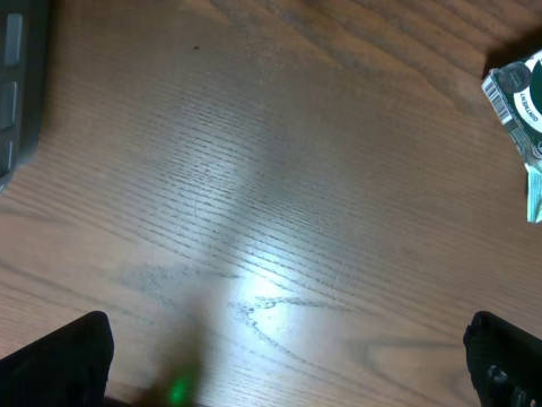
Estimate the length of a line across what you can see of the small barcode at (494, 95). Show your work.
Actual size ≈ 2.9 cm
Edge pixels: (486, 80), (508, 121)
Size in pixels = √((508 - 486)² + (121 - 80)²) = 47 px
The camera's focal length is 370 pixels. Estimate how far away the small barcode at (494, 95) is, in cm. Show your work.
Depth = focal length × actual size / size in pixels = 370 × 2.9 / 47 = 22.8 cm
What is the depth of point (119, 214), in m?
0.290
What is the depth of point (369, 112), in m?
0.255
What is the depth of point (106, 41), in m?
0.242
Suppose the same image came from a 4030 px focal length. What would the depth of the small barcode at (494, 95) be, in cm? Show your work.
Depth = focal length × actual size / size in pixels = 4030 × 2.9 / 47 = 248.7 cm
